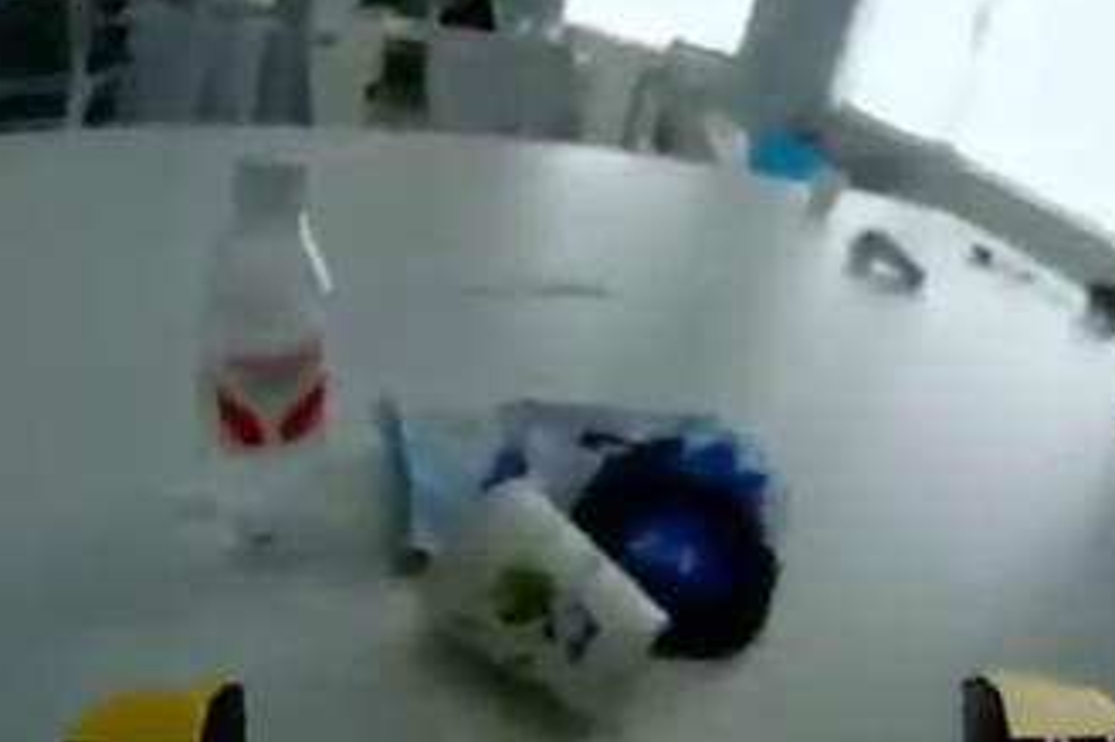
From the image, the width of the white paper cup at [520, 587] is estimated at 8 cm.
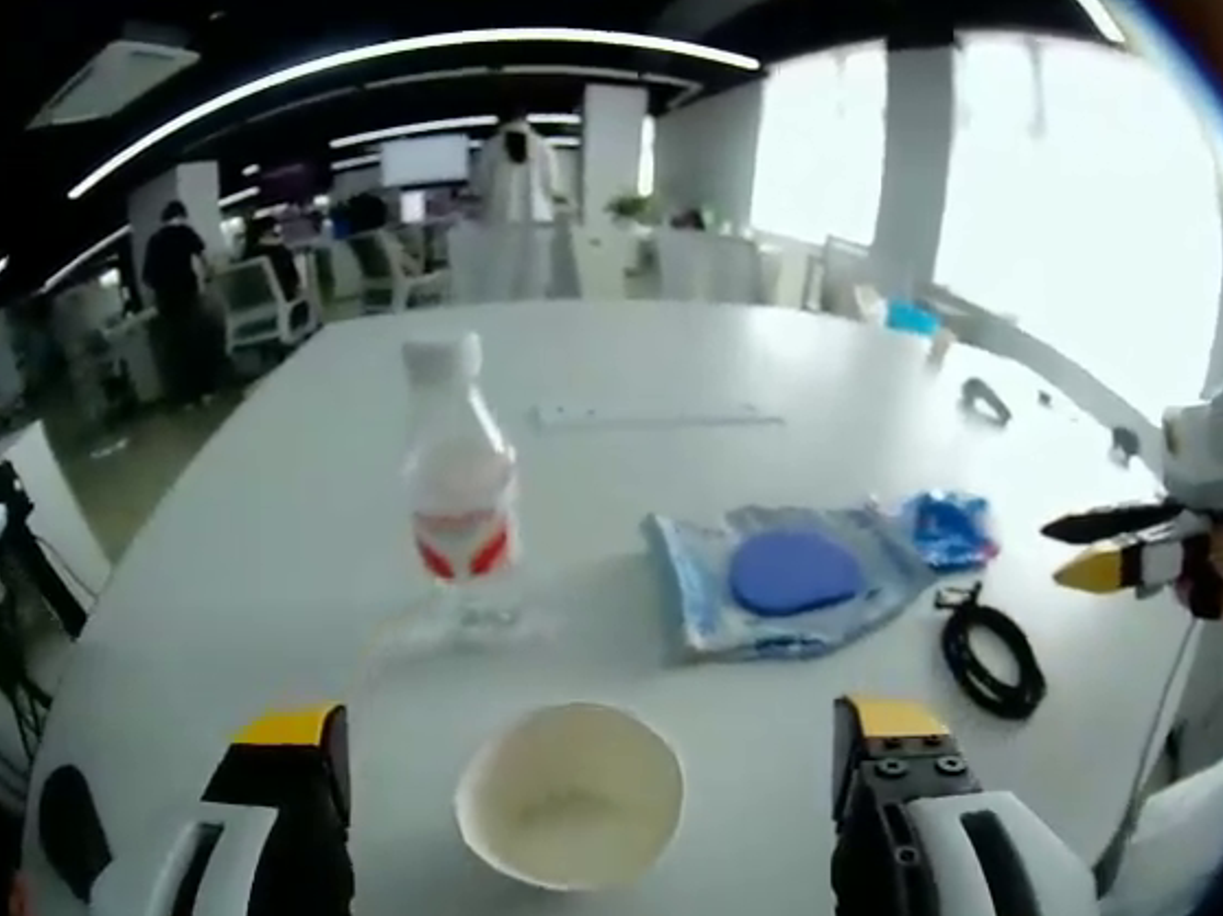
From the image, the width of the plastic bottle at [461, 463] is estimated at 5 cm.
